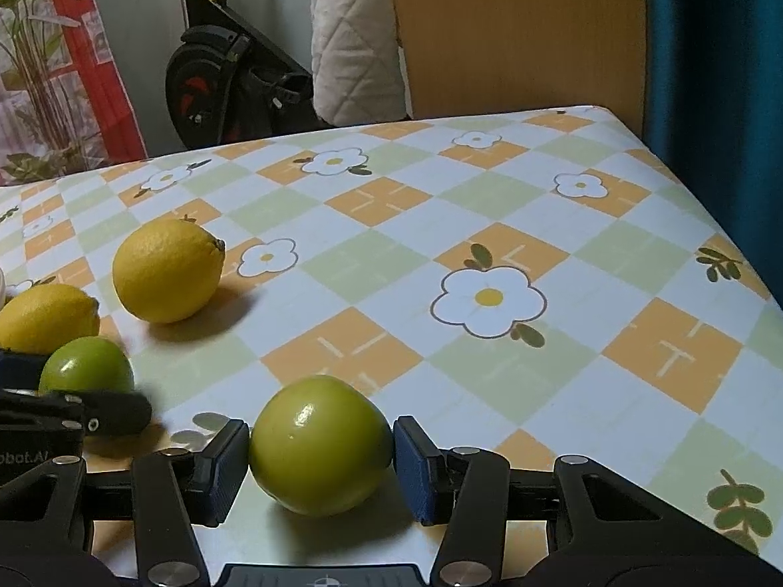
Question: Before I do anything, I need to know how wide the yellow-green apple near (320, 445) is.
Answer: Somewhere near 4 cm.

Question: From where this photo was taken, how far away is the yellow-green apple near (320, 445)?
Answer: It's about 13 cm away.

